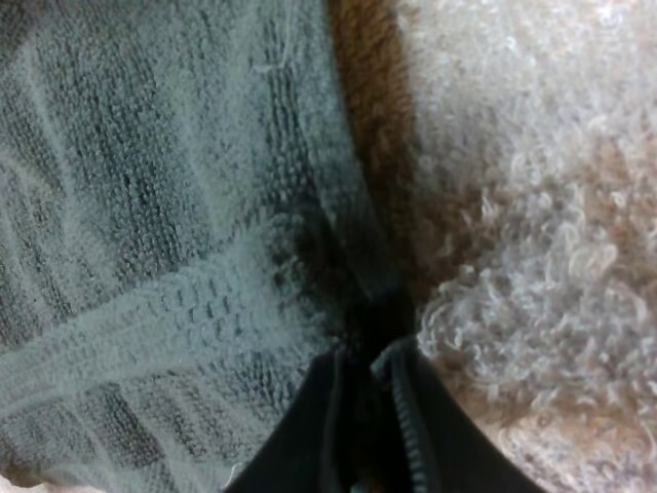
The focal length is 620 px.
Operator: camera to the point at 128,416 longer than camera to the point at 497,200?
Robot: Yep
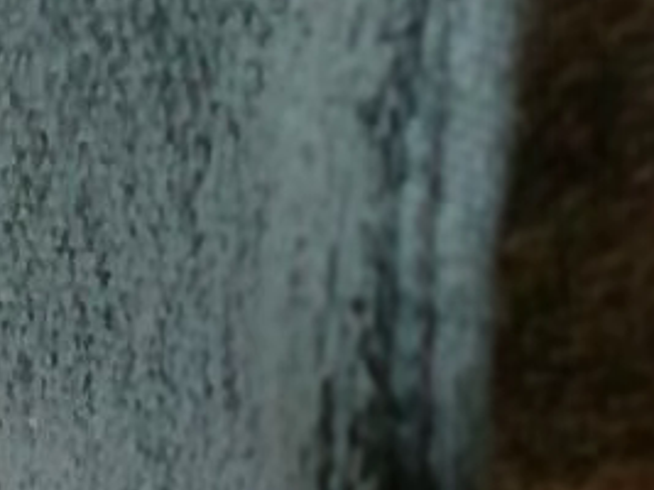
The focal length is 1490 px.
Operator: camera to the point at 385,140 longer than camera to the point at 74,256?
Robot: Nope
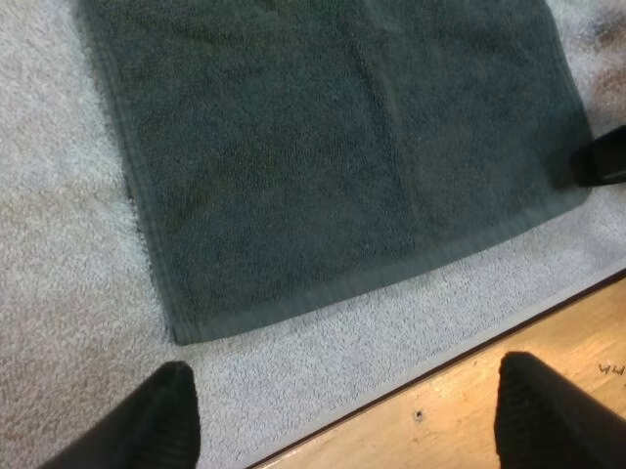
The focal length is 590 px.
Operator: camera to the point at 399,248 longer than camera to the point at 186,221?
Robot: Yep
